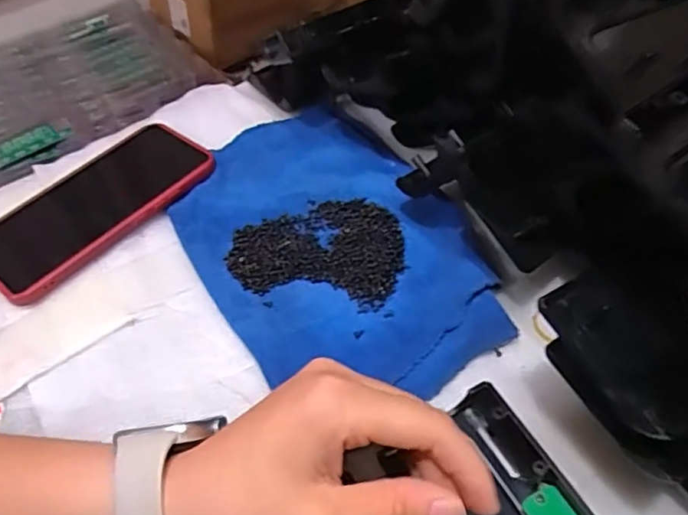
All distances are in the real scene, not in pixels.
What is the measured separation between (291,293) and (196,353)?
6.6 cm

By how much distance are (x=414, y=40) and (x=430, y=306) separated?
0.164 metres

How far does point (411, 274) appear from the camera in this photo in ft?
1.253

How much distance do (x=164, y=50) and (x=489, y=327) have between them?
1.389 meters

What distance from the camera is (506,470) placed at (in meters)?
0.311

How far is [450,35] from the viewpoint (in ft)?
1.128

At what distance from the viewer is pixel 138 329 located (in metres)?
0.374

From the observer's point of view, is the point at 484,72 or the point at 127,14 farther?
the point at 127,14

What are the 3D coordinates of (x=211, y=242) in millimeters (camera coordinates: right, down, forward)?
(-88, -10, 406)

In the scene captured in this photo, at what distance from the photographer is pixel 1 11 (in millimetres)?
1490

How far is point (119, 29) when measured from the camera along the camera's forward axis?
5.033 ft

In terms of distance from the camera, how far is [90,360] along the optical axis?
0.362m

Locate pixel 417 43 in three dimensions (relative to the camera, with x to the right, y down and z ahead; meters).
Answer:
(0.045, -0.132, 0.374)

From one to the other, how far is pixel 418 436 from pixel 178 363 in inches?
6.93

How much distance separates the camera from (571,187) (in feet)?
1.043

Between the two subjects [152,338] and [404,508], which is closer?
[404,508]

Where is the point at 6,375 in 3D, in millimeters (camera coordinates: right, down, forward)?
(-194, 68, 355)

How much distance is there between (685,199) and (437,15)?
0.164m

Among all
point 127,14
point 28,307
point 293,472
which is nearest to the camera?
point 293,472

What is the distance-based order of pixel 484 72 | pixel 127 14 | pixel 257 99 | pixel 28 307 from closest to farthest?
pixel 484 72 → pixel 28 307 → pixel 257 99 → pixel 127 14

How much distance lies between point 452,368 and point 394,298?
55 millimetres

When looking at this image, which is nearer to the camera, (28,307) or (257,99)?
(28,307)

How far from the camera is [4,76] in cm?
144.7
